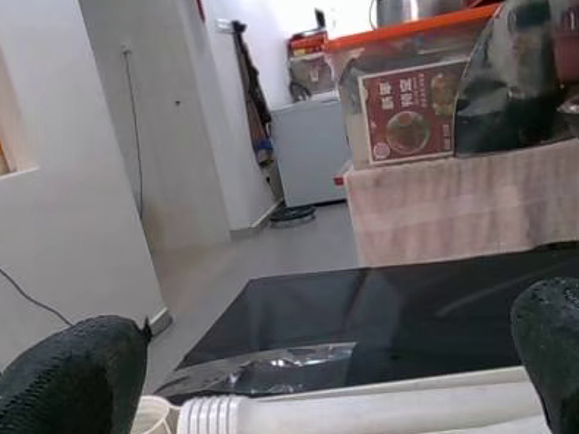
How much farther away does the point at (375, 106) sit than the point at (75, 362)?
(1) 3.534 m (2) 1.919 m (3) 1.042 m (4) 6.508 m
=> 3
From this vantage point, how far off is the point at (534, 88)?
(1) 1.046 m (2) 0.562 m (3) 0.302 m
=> 1
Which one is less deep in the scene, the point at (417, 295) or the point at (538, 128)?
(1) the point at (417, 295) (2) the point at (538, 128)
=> 1
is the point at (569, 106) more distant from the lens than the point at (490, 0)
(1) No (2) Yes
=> 1
